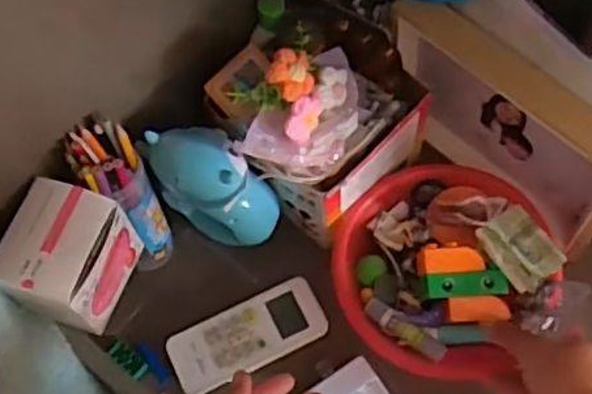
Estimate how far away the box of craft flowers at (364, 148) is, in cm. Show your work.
Endpoints: (248, 46), (360, 196)
Real size ≈ 15.1 cm
Size in pixels = √((360 - 248)² + (196 - 46)²) = 187 px
Focal length ≈ 760 px
Depth = focal length · real size / size in pixels = 760 · 15.1 / 187 = 61.4 cm
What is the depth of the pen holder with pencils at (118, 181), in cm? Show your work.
Endpoints: (77, 124), (168, 258)
Real size ≈ 12.9 cm
Size in pixels = √((168 - 77)² + (258 - 124)²) = 162 px
Depth = focal length · real size / size in pixels = 760 · 12.9 / 162 = 60.5 cm
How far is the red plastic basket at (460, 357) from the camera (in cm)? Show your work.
Endpoints: (334, 232), (550, 230)
Real size ≈ 17.3 cm
Size in pixels = √((550 - 334)² + (232 - 230)²) = 216 px
Depth = focal length · real size / size in pixels = 760 · 17.3 / 216 = 60.9 cm
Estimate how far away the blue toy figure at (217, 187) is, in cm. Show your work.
Endpoints: (166, 130), (260, 244)
Real size ≈ 12.0 cm
Size in pixels = √((260 - 166)² + (244 - 130)²) = 148 px
Depth = focal length · real size / size in pixels = 760 · 12.0 / 148 = 61.6 cm
